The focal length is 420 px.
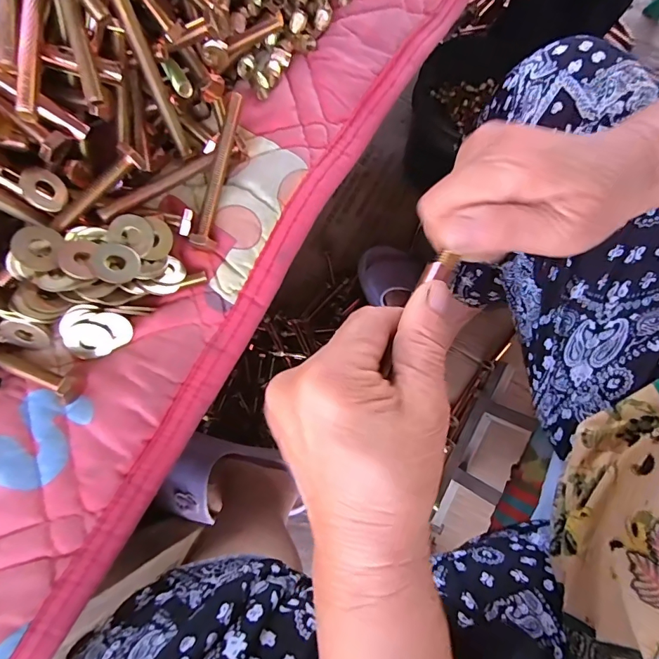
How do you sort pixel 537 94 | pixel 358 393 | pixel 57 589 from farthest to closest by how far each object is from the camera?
1. pixel 537 94
2. pixel 57 589
3. pixel 358 393

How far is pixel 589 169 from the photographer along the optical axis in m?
0.170

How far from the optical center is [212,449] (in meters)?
0.532

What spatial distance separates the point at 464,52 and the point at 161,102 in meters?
0.652

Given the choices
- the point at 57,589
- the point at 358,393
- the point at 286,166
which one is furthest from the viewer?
the point at 286,166

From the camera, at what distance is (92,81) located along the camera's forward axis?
0.706 ft

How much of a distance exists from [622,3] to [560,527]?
652mm

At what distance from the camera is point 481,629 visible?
0.819 feet

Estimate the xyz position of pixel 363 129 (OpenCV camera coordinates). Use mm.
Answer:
(24, -143, 301)

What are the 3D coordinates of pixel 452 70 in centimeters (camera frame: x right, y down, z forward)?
(21.4, -44.9, 72.8)

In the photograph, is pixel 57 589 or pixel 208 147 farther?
pixel 208 147

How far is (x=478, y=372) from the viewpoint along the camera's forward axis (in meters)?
0.703

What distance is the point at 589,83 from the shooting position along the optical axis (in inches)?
12.68

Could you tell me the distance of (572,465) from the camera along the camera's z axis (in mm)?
295

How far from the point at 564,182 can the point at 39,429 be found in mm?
291

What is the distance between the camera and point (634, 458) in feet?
0.906

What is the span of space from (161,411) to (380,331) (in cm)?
15.1

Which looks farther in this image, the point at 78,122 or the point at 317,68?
the point at 317,68

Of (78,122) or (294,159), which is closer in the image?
(78,122)

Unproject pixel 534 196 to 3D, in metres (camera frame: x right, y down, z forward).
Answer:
(0.085, -0.055, 0.174)

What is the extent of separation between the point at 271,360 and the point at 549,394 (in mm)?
409

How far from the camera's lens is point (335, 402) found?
14.9 centimetres

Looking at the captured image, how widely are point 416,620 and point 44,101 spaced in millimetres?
295
